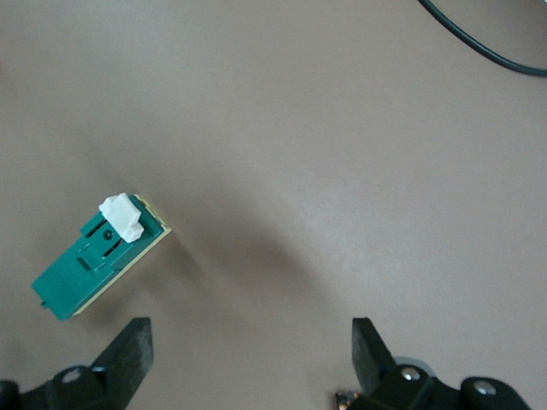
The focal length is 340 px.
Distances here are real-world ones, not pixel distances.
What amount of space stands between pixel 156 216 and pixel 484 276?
304 mm

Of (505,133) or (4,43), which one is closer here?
(505,133)

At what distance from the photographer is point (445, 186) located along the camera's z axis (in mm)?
313

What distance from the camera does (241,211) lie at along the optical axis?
31.9 cm

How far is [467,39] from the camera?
0.316m

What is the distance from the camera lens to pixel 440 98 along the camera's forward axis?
0.317m

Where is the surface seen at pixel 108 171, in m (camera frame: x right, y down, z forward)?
(-0.157, -0.032, 0.326)

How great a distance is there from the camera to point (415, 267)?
0.311 metres

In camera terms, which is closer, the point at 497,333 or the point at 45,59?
the point at 497,333

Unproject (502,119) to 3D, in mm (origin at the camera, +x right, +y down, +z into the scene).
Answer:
(211, -79, 314)

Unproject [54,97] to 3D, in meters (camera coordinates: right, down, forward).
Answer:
(-0.213, -0.105, 0.332)

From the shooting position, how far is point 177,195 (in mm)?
323

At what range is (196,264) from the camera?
31.9 cm

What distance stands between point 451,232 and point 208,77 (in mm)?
269

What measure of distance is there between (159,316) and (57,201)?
14.8 cm

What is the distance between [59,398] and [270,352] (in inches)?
9.35

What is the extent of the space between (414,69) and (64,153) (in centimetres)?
34.2

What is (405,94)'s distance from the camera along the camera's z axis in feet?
1.044

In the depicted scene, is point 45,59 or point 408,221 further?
point 45,59

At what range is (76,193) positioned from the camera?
0.327 m

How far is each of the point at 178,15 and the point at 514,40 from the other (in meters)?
0.317
